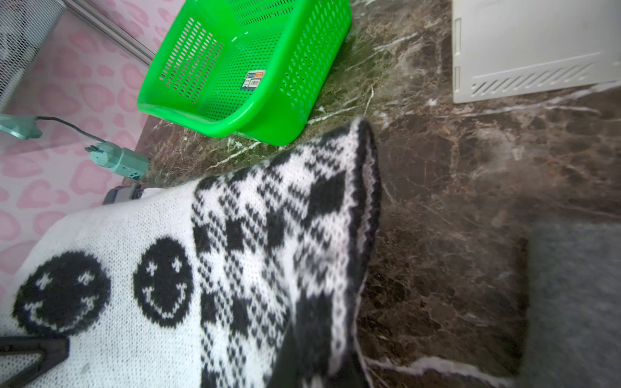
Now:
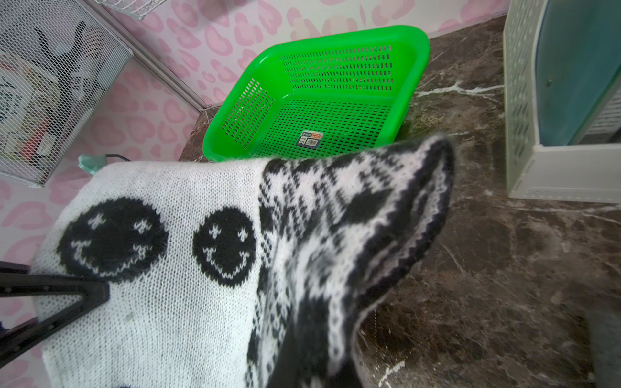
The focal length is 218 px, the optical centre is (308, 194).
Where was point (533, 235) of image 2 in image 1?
[479, 145]
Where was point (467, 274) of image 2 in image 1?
[398, 203]
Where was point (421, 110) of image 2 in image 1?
[368, 20]
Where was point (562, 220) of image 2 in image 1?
[517, 120]
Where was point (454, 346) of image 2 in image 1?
[375, 289]
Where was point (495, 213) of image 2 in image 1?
[437, 125]
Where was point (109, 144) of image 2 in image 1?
[62, 113]
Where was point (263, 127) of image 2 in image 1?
[211, 77]
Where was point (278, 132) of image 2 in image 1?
[226, 80]
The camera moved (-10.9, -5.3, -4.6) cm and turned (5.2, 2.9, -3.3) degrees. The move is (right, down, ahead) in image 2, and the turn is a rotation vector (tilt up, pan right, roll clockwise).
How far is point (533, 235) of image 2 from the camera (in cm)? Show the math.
In image 1: (479, 145)
Lens distortion: small
With the camera's turn undone = (479, 145) rotated by (-5.2, -2.9, 3.3) degrees = (462, 176)
Shift in x = 462 - 533 = -71 px
Pixels from centre = 462 - 308 = 154 px
Depth = (focal length × move right - pixels from centre × move ahead) / shift = (218 × (-10.9) - 154 × (-4.6)) / (-71) = (-2376.2 - (-708.4)) / (-71) = -1667.8 / (-71) = 23.5 cm
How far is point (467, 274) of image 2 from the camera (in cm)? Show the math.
In image 1: (398, 203)
Lens distortion: small
With the camera's turn undone = (398, 203) rotated by (-5.2, -2.9, 3.3) degrees = (385, 227)
Shift in x = 385 - 467 = -82 px
Pixels from centre = 385 - 308 = 77 px
Depth = (focal length × move right - pixels from centre × move ahead) / shift = (218 × (-10.9) - 77 × (-4.6)) / (-82) = (-2376.2 - (-354.2)) / (-82) = -2022 / (-82) = 24.7 cm
